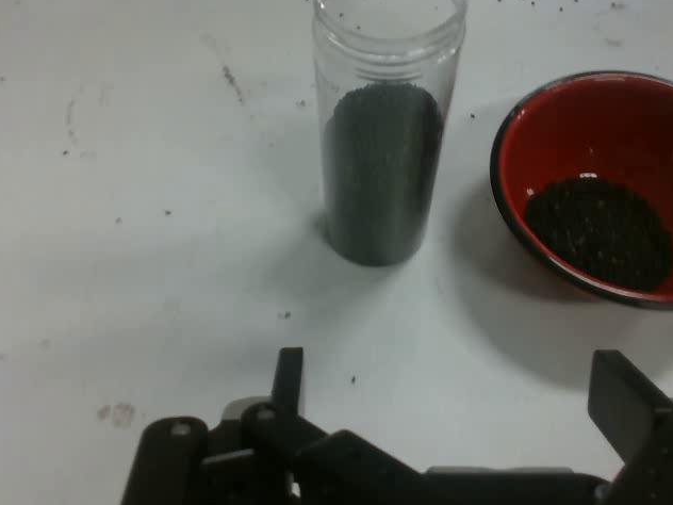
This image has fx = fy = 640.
Work out how far the jar near (387,135) is from the camera's viewpoint.
0.288 metres.
Depth-wise, the spot at (154,308) or the spot at (447,83): which comes first?
The spot at (447,83).
Quick check: how far is the jar near (387,135) from the spot at (629,200)?
0.193 metres.
